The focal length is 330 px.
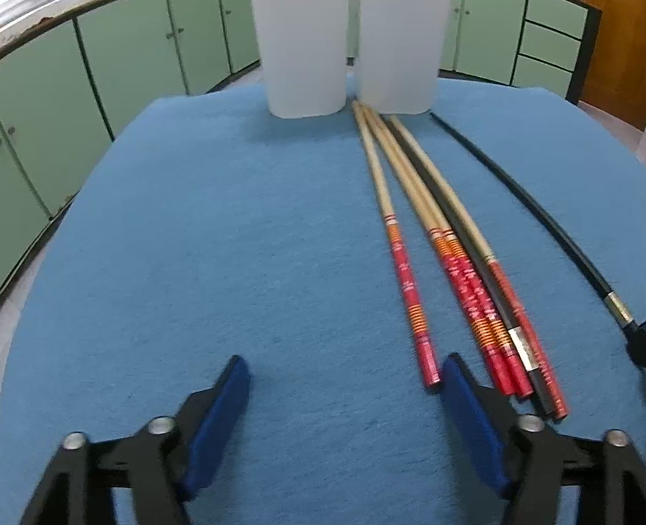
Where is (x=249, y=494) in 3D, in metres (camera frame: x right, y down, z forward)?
(-0.027, 0.079, 0.091)

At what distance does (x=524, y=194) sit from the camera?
0.177m

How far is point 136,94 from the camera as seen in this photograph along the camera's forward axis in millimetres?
1173

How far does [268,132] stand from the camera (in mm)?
241

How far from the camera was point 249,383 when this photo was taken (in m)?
0.117

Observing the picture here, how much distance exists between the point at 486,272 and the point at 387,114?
0.173 meters

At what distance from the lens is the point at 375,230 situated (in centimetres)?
16.6

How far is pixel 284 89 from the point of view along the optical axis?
23.3cm

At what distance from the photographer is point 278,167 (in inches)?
8.14

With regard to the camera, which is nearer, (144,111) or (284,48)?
(284,48)

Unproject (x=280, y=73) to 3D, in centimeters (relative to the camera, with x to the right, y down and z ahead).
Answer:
(-3.4, -14.5, 22.1)

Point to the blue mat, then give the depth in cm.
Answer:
(237, 255), 16.0 cm

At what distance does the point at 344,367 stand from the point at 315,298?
3.4 cm

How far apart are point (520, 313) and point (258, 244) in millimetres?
130

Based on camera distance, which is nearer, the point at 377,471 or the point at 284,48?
the point at 377,471

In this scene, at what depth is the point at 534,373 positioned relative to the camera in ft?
0.346

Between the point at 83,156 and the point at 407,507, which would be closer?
the point at 407,507

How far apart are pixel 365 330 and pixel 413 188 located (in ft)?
0.306
